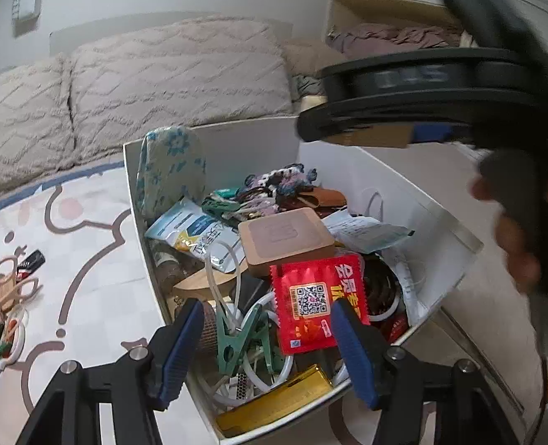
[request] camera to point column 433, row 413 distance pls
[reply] Its depth is about 149 mm.
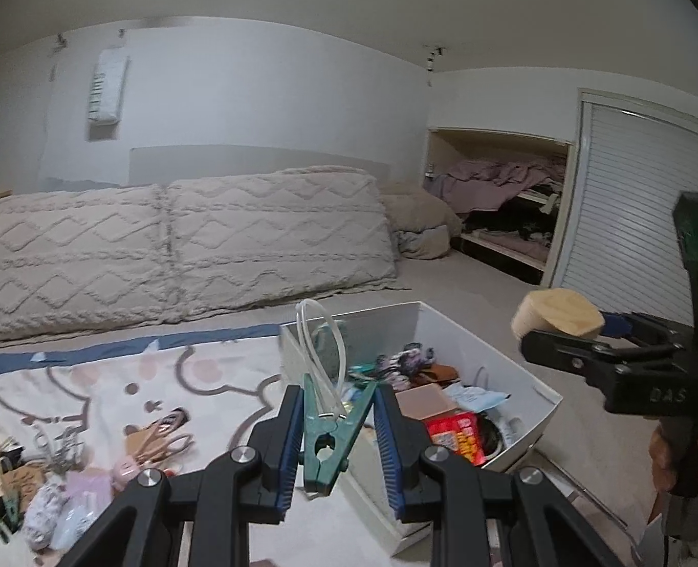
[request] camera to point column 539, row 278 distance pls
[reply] Its depth is about 1155 mm.
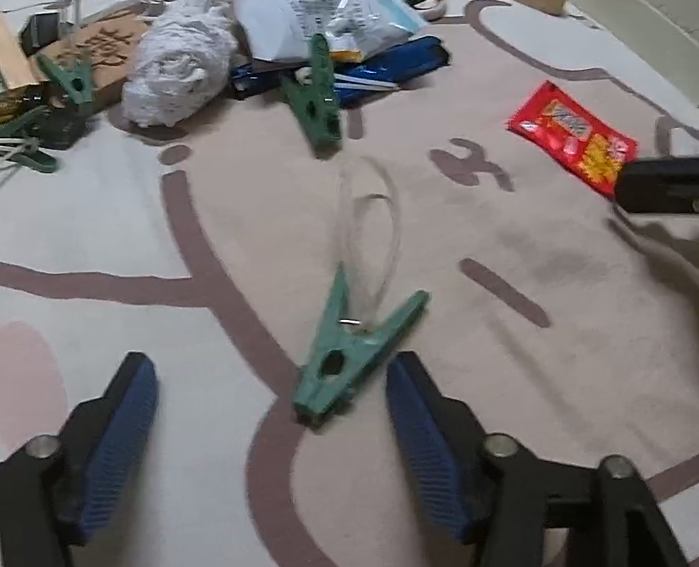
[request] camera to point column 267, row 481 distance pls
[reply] Its depth is about 107 mm.
